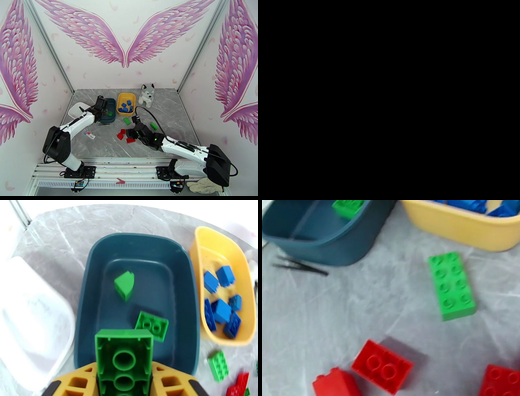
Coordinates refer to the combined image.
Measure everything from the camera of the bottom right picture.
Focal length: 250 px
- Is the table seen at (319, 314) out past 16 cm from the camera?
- Yes.
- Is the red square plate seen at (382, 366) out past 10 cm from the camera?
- Yes.
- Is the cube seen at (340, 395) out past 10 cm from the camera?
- Yes.
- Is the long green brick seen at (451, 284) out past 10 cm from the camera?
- Yes.
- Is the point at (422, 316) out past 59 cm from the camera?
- No.
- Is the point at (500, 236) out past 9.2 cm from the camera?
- Yes.
